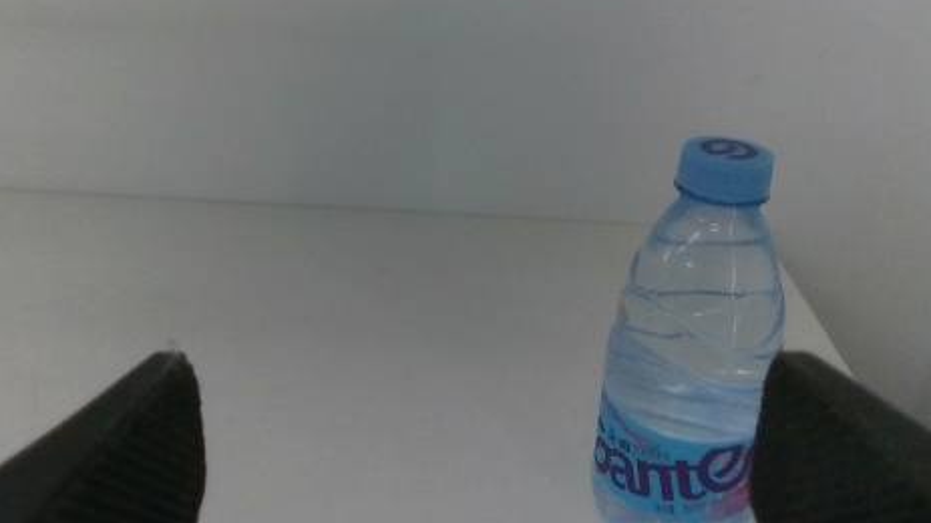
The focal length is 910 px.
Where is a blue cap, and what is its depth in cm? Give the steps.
Position in the image: (724, 165)
Edges: (681, 163), (770, 178)
Size in pixels = sqrt((770 - 681)**2 + (178 - 163)**2) = 90 px
Real size ~ 3.0 cm
Depth = focal length * real size / size in pixels = 910 * 3.0 / 90 = 30.3 cm
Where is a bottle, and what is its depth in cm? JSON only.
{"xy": [694, 346], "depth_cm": 32.6}
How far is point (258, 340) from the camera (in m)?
0.490
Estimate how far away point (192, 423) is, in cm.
11.3
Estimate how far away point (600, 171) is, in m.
0.638
